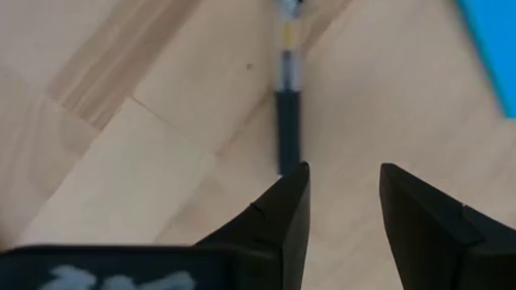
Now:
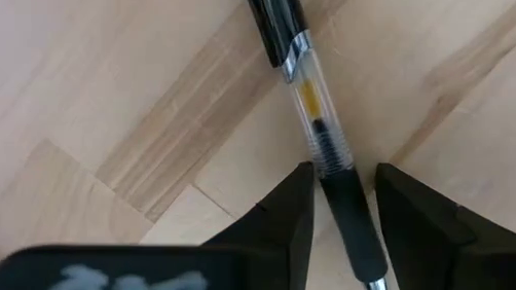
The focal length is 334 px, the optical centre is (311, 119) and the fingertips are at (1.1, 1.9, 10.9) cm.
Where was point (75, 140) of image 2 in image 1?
[25, 62]
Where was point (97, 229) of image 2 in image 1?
[48, 140]
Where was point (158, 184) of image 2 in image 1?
[104, 95]
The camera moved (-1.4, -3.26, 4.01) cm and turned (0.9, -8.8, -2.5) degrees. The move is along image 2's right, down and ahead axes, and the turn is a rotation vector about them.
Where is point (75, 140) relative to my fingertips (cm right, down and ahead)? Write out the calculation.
Match in image 1: (25, 62)
Lens distortion: small
Corrected for the turn = (25, 62) rotated by (-0.9, 8.8, 2.5) degrees = (107, 63)
Shift in y = 63 - 140 = -77 px
Pixels from centre = 63 - 119 = -56 px
Depth = (focal length · move down - pixels from centre · move ahead) / shift = (334 · (-3.26) - (-56) · 4.01) / (-77) = (-1088.84 - (-224.56)) / (-77) = -864.28 / (-77) = 11.2 cm
Right of the camera = (x - centre x) · depth / focal length = (75 - 311) · 11.2 / 334 = -7.9 cm
Down from the camera = (y - centre y) · depth / focal length = (140 - 119) · 11.2 / 334 = 0.7 cm
From the fingertips = (right, down, depth) - fingertips = (-7.9, 0.7, 11.2) - (1.1, 1.9, 10.9) = (-9.0, -1.2, 0.3) cm
Between the fingers? no
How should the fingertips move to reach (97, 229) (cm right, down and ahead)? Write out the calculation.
Match in image 1: (48, 140)
Lens distortion: small
Corrected for the turn = (48, 140) rotated by (-0.9, 8.8, 2.5) degrees = (122, 134)
Shift in y = 134 - 229 = -95 px
Pixels from centre = 134 - 119 = 15 px
Depth = (focal length · move down - pixels from centre · move ahead) / shift = (334 · (-3.26) - 15 · 4.01) / (-95) = (-1088.84 - 60.15) / (-95) = -1148.99 / (-95) = 12.1 cm
Right of the camera = (x - centre x) · depth / focal length = (97 - 311) · 12.1 / 334 = -7.8 cm
Down from the camera = (y - centre y) · depth / focal length = (229 - 119) · 12.1 / 334 = 4.0 cm
From the fingertips = (right, down, depth) - fingertips = (-7.8, 4.0, 12.1) - (1.1, 1.9, 10.9) = (-8.9, 2.1, 1.2) cm
Between the fingers? no
